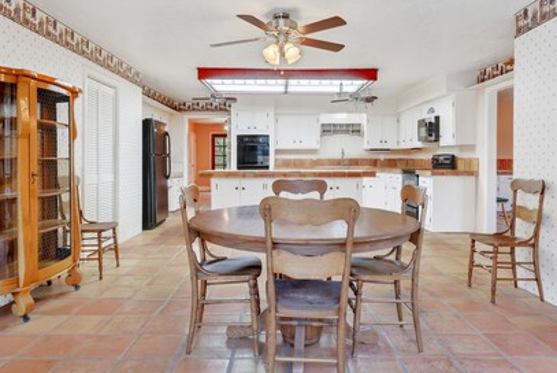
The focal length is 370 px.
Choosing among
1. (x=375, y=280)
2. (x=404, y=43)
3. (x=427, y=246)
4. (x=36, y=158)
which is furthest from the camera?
(x=427, y=246)

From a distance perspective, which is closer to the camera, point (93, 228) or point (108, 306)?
point (108, 306)

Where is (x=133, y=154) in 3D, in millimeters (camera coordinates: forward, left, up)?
(5337, 2071, 469)

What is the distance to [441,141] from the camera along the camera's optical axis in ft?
18.7

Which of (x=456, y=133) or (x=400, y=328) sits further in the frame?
(x=456, y=133)

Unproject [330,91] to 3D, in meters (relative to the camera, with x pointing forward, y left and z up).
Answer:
(5.92, -0.85, 1.55)

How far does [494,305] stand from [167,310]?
250cm

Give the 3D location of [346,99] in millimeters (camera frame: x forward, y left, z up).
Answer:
(5038, -945, 1201)

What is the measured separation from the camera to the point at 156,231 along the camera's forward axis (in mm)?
5870

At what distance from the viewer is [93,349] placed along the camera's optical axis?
227 cm

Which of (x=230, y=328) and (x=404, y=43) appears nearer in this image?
(x=230, y=328)

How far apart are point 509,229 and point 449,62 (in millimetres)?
2587

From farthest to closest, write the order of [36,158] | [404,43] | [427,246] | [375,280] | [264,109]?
[264,109]
[427,246]
[404,43]
[36,158]
[375,280]

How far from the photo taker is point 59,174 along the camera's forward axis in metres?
3.01

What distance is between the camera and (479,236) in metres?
3.11

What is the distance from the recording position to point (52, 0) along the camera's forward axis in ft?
9.94

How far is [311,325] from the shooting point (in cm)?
206

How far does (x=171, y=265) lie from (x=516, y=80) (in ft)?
12.5

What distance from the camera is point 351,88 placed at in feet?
18.8

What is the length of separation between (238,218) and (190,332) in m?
0.70

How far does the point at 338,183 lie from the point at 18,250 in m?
3.33

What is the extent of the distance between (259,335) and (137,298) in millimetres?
1238

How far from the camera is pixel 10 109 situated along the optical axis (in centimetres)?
253
